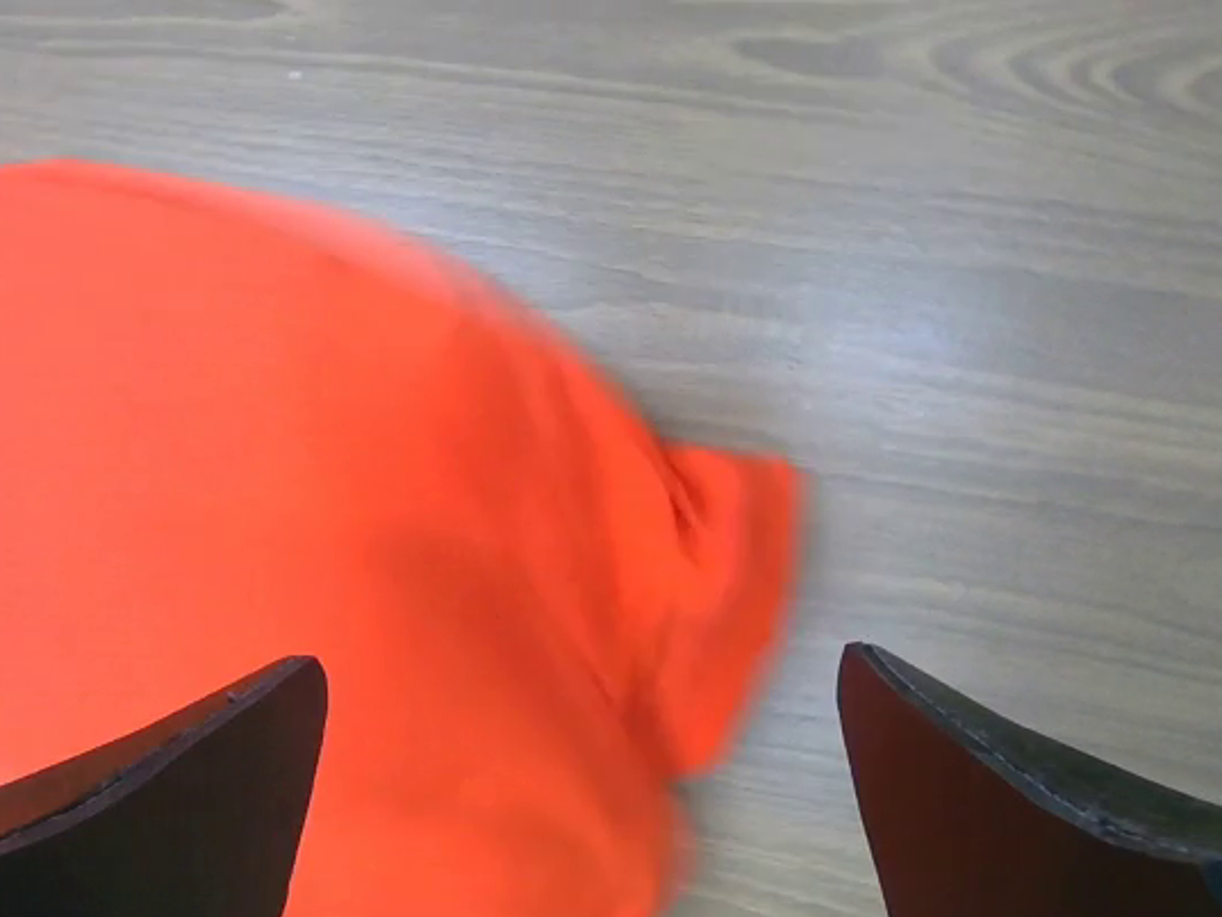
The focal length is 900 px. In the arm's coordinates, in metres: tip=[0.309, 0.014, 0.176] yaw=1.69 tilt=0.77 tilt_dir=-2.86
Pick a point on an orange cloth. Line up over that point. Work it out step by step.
Orange cloth: at (208, 431)
Spot straight below the gripper: (663, 564)
Error right in the picture ≈ -0.158 m
Error up in the picture ≈ 0.044 m
Picture right, in the arm's axes = (cos(yaw), sin(yaw)) = (cos(1.69), sin(1.69)) = (-0.119, 0.993)
Picture up, in the arm's axes = (-sin(yaw), cos(yaw)) = (-0.993, -0.119)
Move = error right · picture right + error up · picture up = -0.158 · (-0.119, 0.993) + 0.044 · (-0.993, -0.119) = (-0.025, -0.162) m
New position = tip + move = (0.309, 0.014) + (-0.025, -0.162) = (0.284, -0.148) m
Distance to move = √((-0.025)² + (-0.162)²) = 0.164 m
Lined up before the move (within 0.02 m)? 0.164 ≥ 0.02, so no
